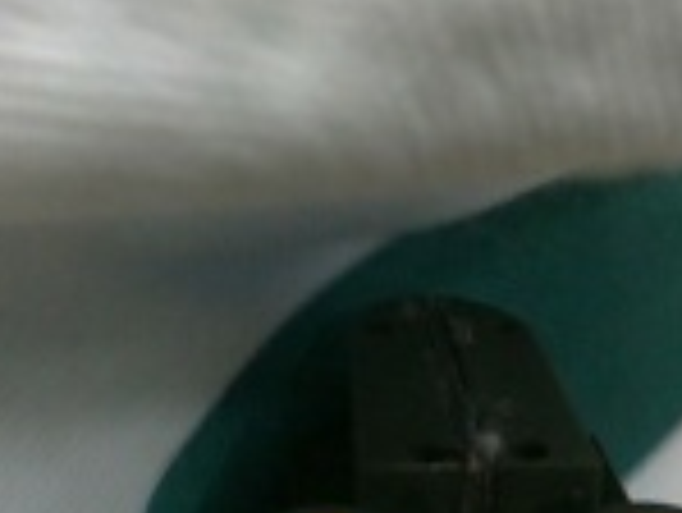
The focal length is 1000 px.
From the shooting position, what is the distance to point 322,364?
0.113m

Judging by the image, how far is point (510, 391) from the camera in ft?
0.286

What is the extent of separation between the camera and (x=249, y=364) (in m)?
0.104

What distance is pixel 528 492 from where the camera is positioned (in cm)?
7.5

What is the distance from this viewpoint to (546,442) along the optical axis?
0.078 m

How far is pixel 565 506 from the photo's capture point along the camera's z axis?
0.075 metres

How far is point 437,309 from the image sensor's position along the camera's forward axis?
110mm

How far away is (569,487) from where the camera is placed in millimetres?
75

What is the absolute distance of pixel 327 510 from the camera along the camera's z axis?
0.239 ft
